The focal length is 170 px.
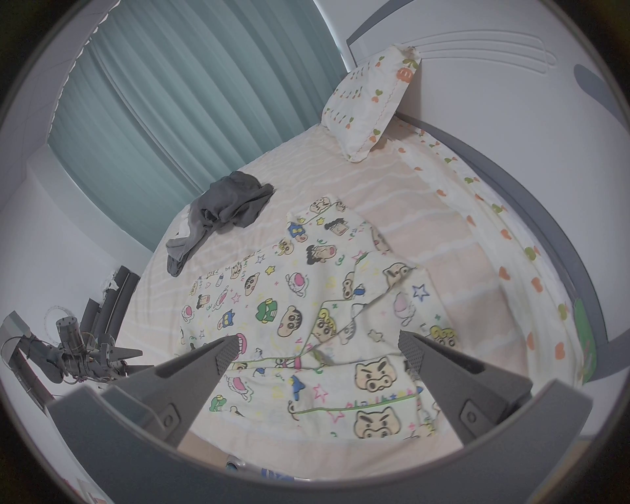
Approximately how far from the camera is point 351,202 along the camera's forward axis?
38.2 centimetres

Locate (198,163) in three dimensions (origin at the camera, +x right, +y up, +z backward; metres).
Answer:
(-1.092, 0.835, -1.288)

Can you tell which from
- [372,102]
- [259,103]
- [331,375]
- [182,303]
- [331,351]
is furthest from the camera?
[259,103]

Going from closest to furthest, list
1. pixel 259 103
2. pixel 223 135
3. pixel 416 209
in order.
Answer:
1. pixel 416 209
2. pixel 259 103
3. pixel 223 135

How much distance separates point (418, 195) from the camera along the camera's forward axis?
0.308 meters

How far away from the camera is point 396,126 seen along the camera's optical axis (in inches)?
21.82

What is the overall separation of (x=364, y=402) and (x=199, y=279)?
1.782 feet

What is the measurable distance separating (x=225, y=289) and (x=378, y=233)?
14.76 inches

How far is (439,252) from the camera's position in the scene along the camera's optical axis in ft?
0.749

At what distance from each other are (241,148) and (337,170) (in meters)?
1.228

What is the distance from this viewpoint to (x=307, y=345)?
22.6cm

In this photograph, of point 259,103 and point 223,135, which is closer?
point 259,103

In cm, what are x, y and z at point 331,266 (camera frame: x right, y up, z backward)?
(3.0, -2.5, -30.4)

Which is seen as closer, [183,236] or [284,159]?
[183,236]

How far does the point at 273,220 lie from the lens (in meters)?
0.474

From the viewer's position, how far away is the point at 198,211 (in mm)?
528

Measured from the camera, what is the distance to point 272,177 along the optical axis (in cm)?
69.6

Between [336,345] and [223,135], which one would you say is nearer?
[336,345]

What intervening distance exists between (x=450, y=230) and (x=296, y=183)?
464mm

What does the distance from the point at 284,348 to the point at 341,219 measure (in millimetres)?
266

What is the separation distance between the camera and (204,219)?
545 mm

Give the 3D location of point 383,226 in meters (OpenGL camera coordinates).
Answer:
(0.130, 0.049, -0.307)

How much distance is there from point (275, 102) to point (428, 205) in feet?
4.565
